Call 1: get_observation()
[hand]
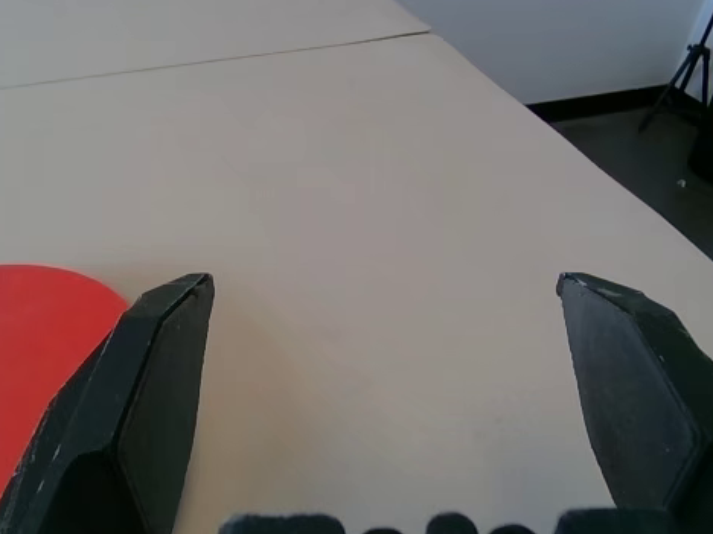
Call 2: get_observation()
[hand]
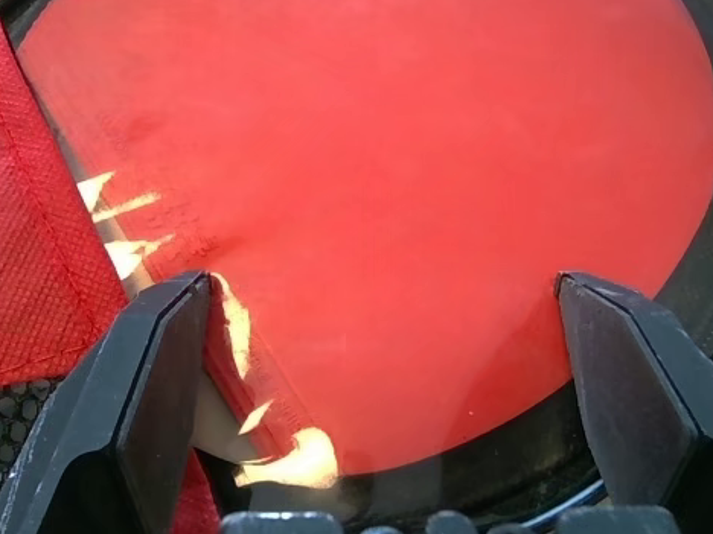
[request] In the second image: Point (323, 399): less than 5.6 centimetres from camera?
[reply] no
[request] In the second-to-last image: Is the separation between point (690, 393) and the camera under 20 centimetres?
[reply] yes
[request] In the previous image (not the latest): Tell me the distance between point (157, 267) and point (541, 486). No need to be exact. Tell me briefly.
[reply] distance from point (157, 267) to point (541, 486) is roughly 18 centimetres
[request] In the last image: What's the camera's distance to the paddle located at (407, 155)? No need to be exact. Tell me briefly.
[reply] The paddle located at (407, 155) lies at roughly 14 centimetres from the camera.
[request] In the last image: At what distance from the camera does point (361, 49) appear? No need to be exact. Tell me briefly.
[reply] Point (361, 49) appears at a camera distance of 14 centimetres.
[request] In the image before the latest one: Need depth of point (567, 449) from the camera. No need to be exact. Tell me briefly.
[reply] The z-distance from the camera to point (567, 449) is 20 centimetres.
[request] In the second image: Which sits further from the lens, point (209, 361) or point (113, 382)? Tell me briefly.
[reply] Measured from the camera, the farther of point (113, 382) and point (209, 361) is point (209, 361).
